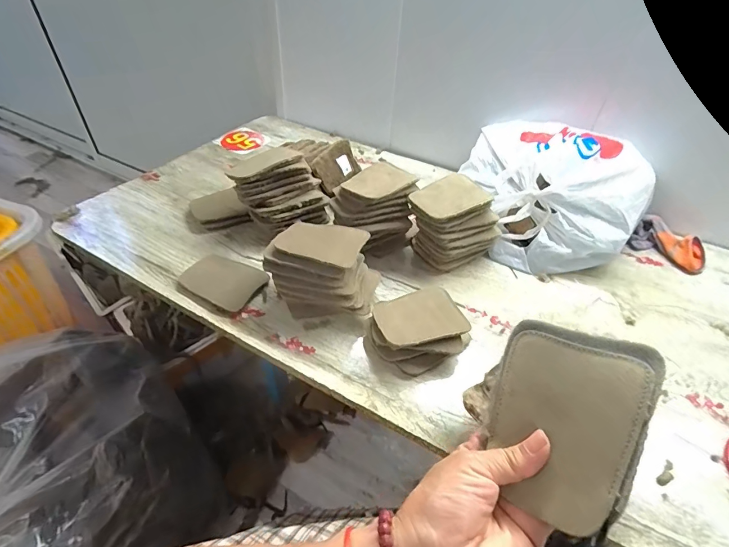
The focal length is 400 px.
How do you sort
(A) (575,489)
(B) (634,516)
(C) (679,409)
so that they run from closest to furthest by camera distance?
(A) (575,489) < (B) (634,516) < (C) (679,409)

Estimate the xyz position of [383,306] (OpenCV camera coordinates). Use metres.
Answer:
(0.025, 0.044, 0.531)

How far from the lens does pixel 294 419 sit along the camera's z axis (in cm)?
97.3

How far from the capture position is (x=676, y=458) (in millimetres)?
440

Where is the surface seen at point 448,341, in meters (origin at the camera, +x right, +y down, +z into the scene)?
(0.107, 0.086, 0.501)

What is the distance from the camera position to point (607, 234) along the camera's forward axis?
622 millimetres

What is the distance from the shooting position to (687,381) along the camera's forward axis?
1.702 ft

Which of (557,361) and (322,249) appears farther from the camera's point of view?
(322,249)

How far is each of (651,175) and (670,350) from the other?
28.1 centimetres

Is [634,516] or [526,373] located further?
[634,516]

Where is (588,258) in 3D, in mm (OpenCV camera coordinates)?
(364, -25, 642)

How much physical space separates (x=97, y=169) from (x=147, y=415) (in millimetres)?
1827

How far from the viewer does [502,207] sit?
0.667 meters

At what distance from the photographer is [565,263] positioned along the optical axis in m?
0.649

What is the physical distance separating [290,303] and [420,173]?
20.77 inches

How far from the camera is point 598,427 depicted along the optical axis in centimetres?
24.4

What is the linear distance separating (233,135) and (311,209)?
47.4cm

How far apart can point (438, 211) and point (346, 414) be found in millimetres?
662

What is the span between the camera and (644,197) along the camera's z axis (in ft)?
2.098

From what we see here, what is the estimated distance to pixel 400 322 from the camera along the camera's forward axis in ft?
1.654

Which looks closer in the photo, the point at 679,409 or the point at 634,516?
the point at 634,516

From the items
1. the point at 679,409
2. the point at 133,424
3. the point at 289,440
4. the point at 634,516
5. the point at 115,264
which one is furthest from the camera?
the point at 289,440

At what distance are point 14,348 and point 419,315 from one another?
81.3 centimetres
